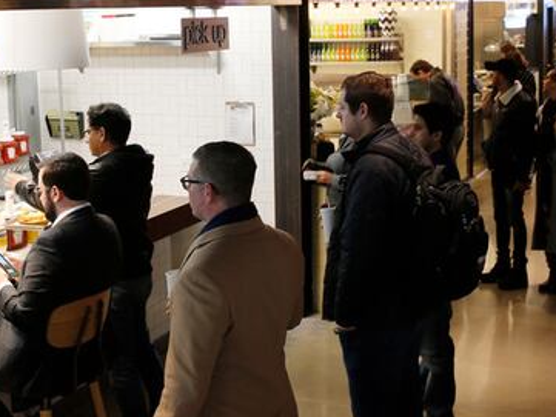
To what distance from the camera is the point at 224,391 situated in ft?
9.96

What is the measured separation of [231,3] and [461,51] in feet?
22.6

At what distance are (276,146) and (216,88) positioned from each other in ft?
2.12

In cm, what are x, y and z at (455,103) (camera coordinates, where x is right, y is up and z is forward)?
(152, 90, 842)

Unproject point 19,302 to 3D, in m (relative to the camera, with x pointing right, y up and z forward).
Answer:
(-1.04, -0.38, 3.97)

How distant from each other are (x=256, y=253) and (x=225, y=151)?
334 millimetres

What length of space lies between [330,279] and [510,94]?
3.99 meters

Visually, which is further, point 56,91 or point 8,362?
point 56,91

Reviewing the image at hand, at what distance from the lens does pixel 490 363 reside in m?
6.38

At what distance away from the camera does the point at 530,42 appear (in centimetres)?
1765

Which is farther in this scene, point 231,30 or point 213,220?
point 231,30

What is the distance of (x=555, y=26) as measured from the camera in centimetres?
2234

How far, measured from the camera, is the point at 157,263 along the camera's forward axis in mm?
6590

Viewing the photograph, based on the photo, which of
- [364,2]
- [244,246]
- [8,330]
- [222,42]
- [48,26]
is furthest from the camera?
[364,2]

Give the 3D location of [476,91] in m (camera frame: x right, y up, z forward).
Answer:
(2.71, 1.60, 13.39)

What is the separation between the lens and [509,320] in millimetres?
7217

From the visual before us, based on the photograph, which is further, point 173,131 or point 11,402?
point 173,131

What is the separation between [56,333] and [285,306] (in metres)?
1.32

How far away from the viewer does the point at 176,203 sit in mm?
6721

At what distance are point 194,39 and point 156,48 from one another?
122cm

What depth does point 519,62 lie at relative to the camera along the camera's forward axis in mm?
8176

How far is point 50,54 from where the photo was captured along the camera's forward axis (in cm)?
577

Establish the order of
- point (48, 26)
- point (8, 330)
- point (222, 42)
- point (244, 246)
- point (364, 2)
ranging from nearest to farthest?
point (244, 246), point (8, 330), point (48, 26), point (222, 42), point (364, 2)
